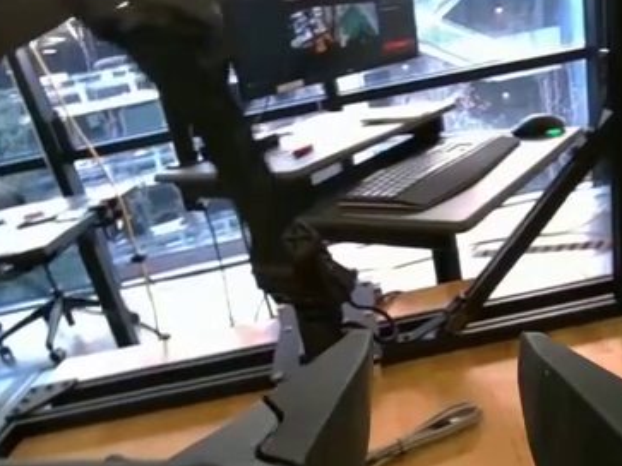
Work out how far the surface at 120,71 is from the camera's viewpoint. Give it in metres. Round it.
Roughly 3.44 m
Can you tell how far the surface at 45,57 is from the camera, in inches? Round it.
Roughly 135 in
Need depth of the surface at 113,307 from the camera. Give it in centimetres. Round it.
Roughly 230 cm
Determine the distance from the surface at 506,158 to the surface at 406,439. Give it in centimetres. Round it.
Roughly 78 cm
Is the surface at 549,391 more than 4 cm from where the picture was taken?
Yep
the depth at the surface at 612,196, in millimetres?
Roughly 570 mm
